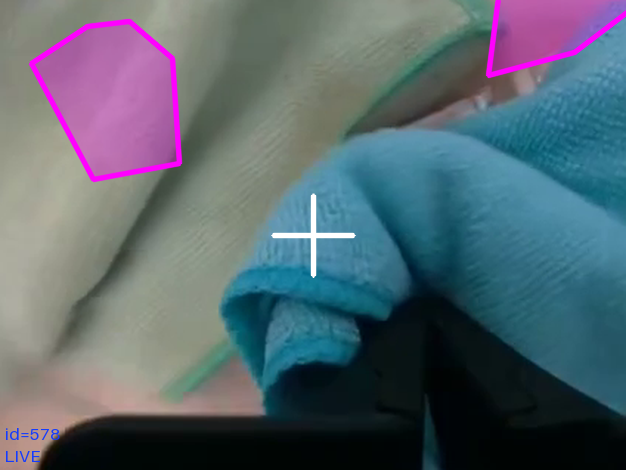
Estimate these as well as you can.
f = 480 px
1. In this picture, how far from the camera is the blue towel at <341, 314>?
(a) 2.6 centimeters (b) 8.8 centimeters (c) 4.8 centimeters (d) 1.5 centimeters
b
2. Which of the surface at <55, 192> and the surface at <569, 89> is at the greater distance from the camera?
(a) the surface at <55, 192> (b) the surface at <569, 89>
a
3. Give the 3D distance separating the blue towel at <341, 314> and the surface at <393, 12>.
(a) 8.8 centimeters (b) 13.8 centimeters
a
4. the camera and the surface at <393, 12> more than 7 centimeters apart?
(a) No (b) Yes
b
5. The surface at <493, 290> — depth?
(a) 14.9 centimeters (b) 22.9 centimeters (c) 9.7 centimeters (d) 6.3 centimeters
c
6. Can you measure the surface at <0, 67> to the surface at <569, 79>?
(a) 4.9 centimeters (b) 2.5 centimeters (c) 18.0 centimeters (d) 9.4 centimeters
c
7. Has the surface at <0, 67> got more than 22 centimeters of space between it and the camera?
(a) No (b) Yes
a
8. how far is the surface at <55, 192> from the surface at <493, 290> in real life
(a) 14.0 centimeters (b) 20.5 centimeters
a
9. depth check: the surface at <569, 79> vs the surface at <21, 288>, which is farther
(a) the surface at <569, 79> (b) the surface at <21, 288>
b
